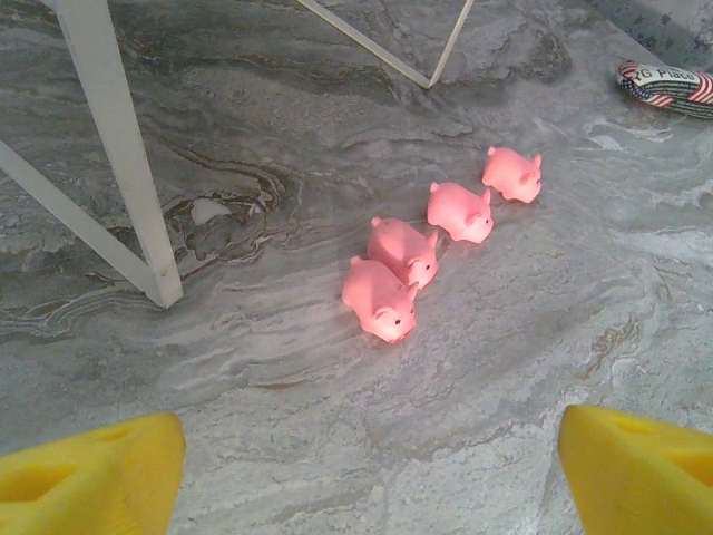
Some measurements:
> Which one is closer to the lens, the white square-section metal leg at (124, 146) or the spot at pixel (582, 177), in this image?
white square-section metal leg at (124, 146)
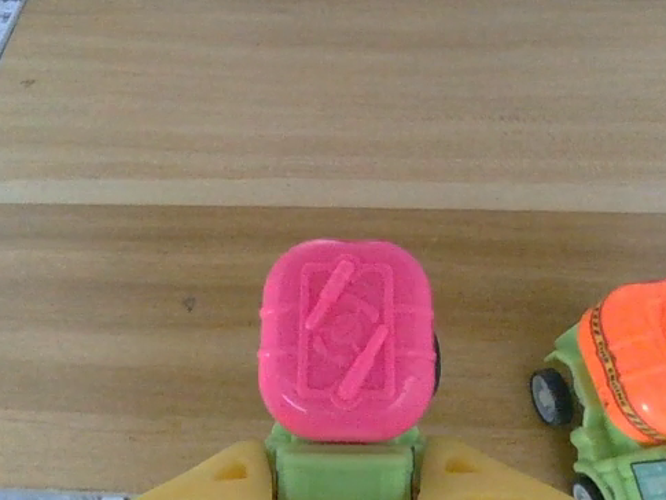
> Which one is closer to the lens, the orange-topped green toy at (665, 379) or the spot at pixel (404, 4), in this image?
orange-topped green toy at (665, 379)
